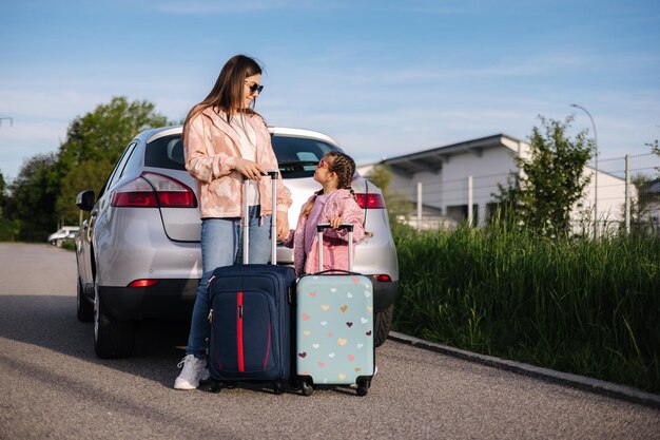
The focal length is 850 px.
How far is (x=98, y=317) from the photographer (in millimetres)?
5723

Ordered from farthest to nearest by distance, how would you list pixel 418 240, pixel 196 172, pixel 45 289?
pixel 45 289, pixel 418 240, pixel 196 172

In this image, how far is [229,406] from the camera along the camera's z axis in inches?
174

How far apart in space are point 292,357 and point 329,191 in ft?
3.67

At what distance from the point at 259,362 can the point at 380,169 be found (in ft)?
121

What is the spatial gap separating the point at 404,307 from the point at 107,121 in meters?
58.2

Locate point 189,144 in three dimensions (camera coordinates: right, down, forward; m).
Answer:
(-0.81, -0.44, 4.87)

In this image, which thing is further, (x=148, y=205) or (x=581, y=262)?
(x=581, y=262)

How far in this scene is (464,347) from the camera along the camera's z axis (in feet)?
21.1

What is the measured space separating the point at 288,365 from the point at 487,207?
562 centimetres

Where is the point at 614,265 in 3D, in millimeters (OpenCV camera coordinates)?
(2038, 325, 6066)

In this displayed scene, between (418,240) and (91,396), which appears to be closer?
(91,396)

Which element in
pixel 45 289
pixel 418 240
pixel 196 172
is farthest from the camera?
pixel 45 289

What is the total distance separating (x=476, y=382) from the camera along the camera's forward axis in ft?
16.9

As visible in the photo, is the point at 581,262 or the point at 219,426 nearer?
the point at 219,426

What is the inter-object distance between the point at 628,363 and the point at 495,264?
86.9 inches

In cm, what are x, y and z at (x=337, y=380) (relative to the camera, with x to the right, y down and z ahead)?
(4, 88, 464)

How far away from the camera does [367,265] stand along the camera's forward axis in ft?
18.3

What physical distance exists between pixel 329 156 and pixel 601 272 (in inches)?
87.2

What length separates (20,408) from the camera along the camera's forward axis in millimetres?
4312

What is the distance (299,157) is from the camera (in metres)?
5.94

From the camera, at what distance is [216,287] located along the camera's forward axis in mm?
4605

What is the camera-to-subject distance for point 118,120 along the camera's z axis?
63125mm
